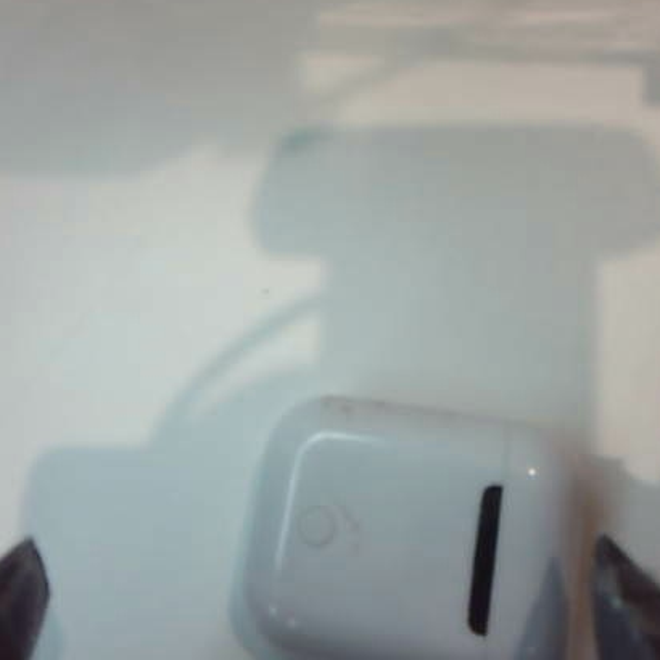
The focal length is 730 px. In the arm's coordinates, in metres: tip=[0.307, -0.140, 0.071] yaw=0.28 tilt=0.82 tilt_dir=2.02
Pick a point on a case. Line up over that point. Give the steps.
Case: at (403, 532)
Going straight down, the gripper lands at: (346, 557)
Offset right in the image: about 0.008 m
Offset up in the image: about 0.004 m
Image right, in the arm's axes = (cos(yaw), sin(yaw)) = (cos(0.28), sin(0.28)) = (0.961, 0.276)
Image up, in the arm's axes = (-sin(yaw), cos(yaw)) = (-0.276, 0.961)
Move = offset right * image right + offset up * image up = 0.008 * (0.961, 0.276) + 0.004 * (-0.276, 0.961) = (0.007, 0.006) m
Target = tip + move = (0.307, -0.140) + (0.007, 0.006) = (0.314, -0.134) m
Distance to move = sqrt(0.007^2 + 0.006^2) = 0.009 m
Lined up before the move (within 0.02 m)? 0.009 < 0.02, so yes
